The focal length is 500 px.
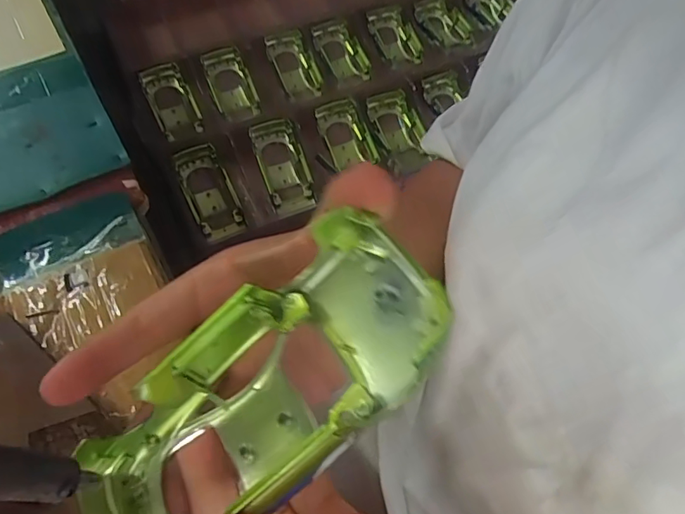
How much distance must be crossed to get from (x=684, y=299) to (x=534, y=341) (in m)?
0.05

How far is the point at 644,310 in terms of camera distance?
0.17 meters

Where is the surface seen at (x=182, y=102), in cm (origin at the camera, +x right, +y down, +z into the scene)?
(-20.6, -19.7, 66.0)

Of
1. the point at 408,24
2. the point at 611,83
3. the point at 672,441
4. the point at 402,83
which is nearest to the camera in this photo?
the point at 672,441

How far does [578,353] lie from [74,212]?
10.16 inches

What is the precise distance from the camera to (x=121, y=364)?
178 mm

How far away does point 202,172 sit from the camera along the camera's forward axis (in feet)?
1.92

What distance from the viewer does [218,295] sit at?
18.8cm

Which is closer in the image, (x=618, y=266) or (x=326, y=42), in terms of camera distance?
(x=618, y=266)

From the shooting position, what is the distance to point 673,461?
0.15 m

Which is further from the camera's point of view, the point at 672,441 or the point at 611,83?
the point at 611,83

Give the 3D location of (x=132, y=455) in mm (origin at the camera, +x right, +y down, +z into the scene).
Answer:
(-74, 70, 171)

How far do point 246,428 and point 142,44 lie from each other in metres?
0.81

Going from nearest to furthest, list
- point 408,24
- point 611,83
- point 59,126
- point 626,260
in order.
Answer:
point 626,260, point 611,83, point 59,126, point 408,24

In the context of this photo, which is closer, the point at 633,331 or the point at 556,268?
the point at 633,331

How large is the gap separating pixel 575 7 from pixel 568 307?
144 mm

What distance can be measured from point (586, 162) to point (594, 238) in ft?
0.11

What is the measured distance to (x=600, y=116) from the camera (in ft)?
0.66

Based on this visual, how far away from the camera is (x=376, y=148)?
607 mm

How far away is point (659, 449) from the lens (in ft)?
0.51

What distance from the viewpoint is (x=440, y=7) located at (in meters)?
0.77

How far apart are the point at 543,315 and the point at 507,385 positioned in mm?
34

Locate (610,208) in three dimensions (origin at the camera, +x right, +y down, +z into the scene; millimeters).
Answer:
(95, -17, 185)
